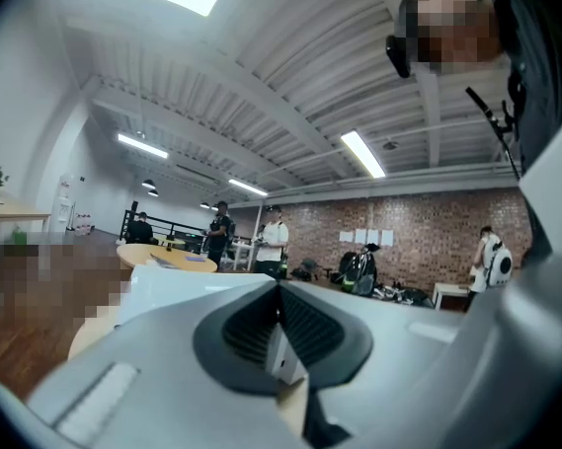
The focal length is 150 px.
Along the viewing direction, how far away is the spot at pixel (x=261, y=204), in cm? ~441.4 centimetres.
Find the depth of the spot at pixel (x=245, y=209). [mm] ~4673 millimetres.
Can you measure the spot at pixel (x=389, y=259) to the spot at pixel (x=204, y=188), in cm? ~490.5 centimetres.
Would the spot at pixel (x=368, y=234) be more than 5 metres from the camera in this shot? Nope.
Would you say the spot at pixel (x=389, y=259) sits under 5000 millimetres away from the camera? Yep.
